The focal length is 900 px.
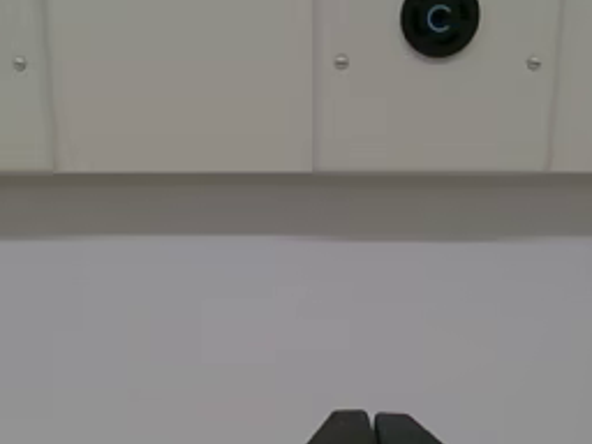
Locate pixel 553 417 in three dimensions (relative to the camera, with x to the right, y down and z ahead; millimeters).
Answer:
(173, 131, 593)

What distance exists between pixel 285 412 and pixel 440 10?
0.278 meters

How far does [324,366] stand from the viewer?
581 mm

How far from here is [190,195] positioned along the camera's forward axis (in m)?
0.545

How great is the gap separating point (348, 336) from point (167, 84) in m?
0.204

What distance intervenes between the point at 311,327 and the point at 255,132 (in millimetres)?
150

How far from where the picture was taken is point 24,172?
1.605ft

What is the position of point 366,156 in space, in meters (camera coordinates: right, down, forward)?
(0.038, -0.034, 0.485)

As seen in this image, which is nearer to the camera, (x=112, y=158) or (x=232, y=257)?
(x=112, y=158)

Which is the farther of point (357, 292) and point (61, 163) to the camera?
point (357, 292)

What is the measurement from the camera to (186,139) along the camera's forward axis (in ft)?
1.581

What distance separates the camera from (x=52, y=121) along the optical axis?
47.8 cm

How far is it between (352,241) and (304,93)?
0.387 ft

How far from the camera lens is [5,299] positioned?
566 mm

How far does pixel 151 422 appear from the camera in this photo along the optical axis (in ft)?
1.938

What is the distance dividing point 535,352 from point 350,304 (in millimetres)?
126

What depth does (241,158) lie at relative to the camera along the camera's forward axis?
0.486m

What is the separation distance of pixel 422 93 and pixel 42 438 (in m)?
0.340

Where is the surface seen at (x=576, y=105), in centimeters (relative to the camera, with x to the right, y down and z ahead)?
(14.8, -6.1, 47.8)

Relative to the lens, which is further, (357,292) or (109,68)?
(357,292)

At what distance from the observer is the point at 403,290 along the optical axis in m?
0.565
